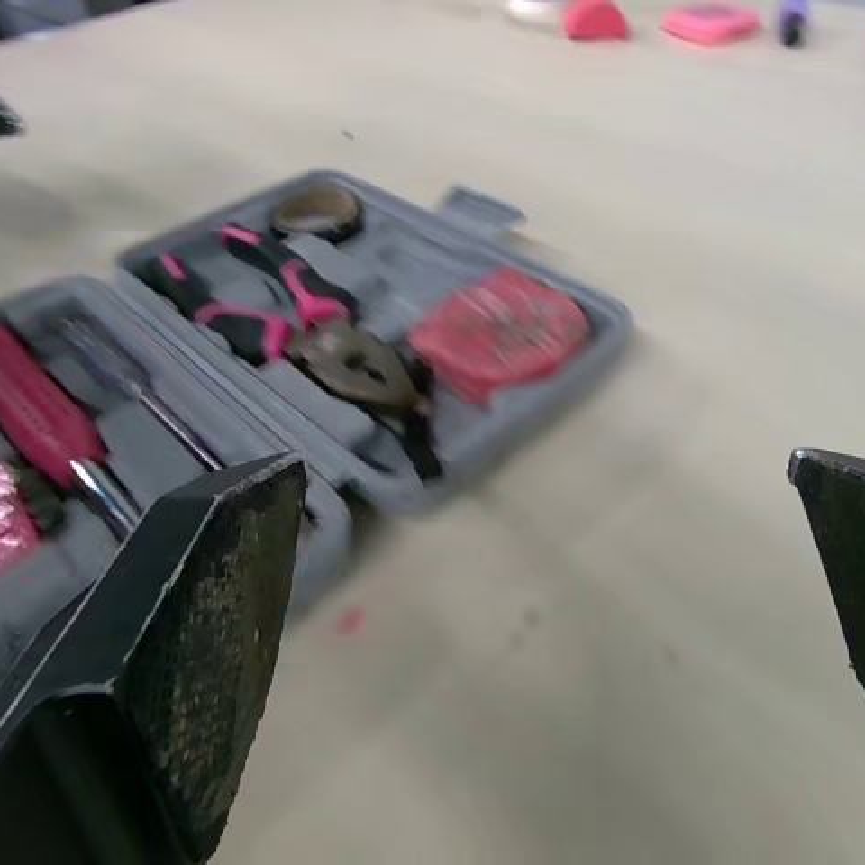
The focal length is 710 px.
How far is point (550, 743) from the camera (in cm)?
16.0
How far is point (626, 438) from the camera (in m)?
0.225
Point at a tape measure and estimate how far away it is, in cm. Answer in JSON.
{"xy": [507, 332], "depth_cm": 24.6}
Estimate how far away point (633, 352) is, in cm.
25.4
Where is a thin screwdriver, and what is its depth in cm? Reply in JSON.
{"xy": [42, 422], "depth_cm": 22.7}
